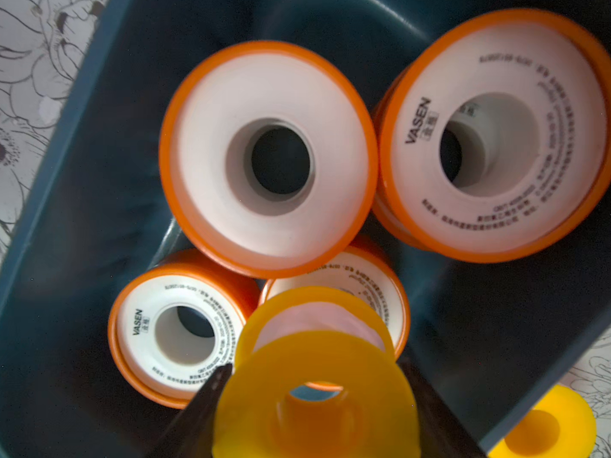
Am I right that the tape located at [260, 87] is wider than 5.4 in? -> No
What's the z-distance of the tape located at [260, 87] from the camera (inches)? -> Approximately 3.6 in
